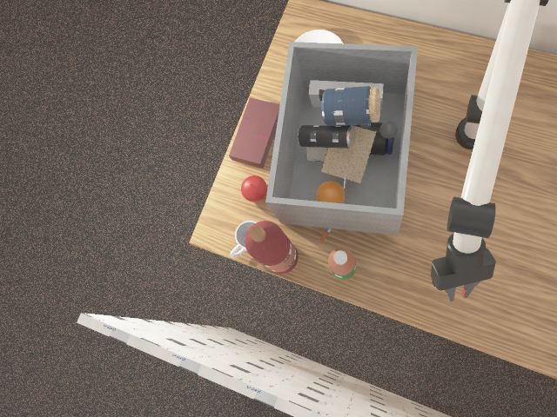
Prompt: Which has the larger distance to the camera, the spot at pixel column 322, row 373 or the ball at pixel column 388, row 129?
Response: The spot at pixel column 322, row 373

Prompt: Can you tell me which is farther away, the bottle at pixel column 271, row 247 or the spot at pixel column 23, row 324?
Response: The spot at pixel column 23, row 324

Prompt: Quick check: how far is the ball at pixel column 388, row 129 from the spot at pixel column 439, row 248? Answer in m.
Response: ~0.32 m

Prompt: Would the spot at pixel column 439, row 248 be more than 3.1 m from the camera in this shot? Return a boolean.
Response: False

